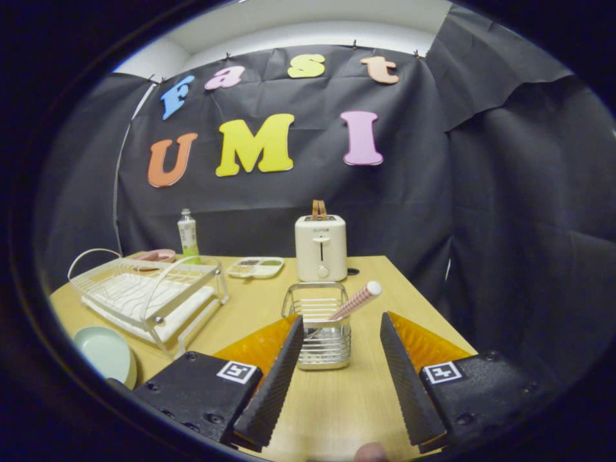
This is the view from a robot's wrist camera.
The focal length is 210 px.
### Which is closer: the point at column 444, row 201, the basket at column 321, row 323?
basket at column 321, row 323

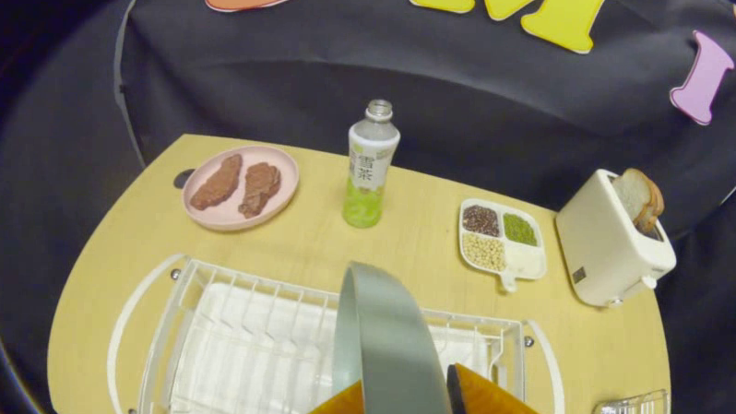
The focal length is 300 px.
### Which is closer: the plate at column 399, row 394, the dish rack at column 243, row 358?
plate

